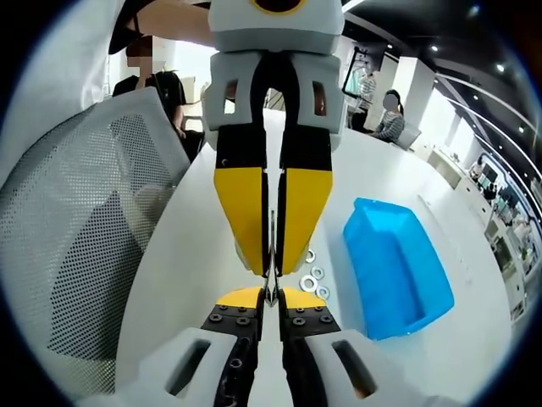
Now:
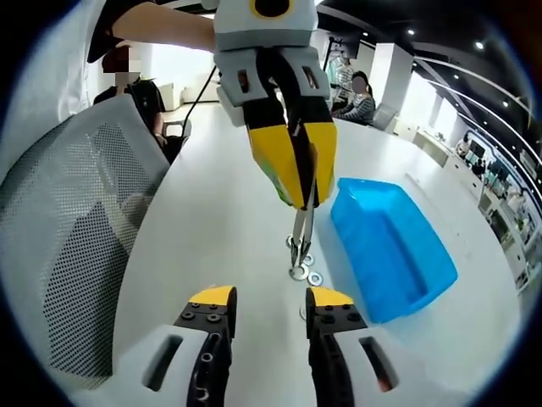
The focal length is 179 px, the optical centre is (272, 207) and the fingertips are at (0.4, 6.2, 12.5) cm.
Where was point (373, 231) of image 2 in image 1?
[382, 253]
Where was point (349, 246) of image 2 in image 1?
[357, 265]
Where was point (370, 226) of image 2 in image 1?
[379, 248]
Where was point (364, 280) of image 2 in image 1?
[367, 299]
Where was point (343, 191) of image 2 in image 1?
[358, 210]
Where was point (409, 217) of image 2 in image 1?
[416, 241]
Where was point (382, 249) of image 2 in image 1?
[388, 273]
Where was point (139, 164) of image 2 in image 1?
[159, 158]
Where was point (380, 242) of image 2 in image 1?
[387, 263]
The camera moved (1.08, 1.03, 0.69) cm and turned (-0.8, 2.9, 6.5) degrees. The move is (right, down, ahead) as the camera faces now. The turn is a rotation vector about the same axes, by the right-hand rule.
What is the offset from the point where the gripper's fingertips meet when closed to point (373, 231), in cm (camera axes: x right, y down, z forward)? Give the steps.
Match in image 1: (382, 253)
Lens distortion: too large to triangulate
Depth ≈ 14.7 cm
Right of the camera ≈ 9.5 cm
Down from the camera ≈ 2.2 cm
Offset = (right, down, depth) - fingertips = (9.5, 2.2, 14.7) - (0.4, 6.2, 12.5) = (9.1, -4.0, 2.2) cm
Between the fingers? no
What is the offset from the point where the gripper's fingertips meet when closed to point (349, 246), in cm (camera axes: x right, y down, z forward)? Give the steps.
Match in image 1: (357, 265)
Lens distortion: too large to triangulate
Depth ≈ 18.4 cm
Right of the camera ≈ 8.6 cm
Down from the camera ≈ 4.3 cm
Offset = (right, down, depth) - fingertips = (8.6, 4.3, 18.4) - (0.4, 6.2, 12.5) = (8.2, -1.9, 5.9) cm
Between the fingers? no
